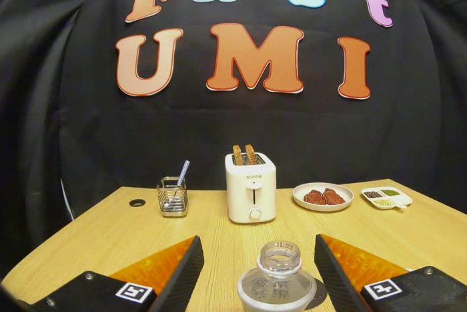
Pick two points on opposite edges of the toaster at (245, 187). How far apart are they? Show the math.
Real size ≈ 11.6 cm
Endpoints: (226, 189), (275, 186)
Apparent size = √((275 - 226)² + (189 - 186)²) = 49 px
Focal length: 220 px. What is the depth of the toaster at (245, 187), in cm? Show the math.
Distance from the camera = focal length × real size / apparent size = 220 × 11.6 / 49 = 52.1 cm
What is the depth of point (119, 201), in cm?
57.0
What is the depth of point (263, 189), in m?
0.501
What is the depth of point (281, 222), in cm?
51.6
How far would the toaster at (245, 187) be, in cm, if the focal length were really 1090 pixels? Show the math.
Distance from the camera = focal length × real size / apparent size = 1090 × 11.6 / 49 = 258.0 cm
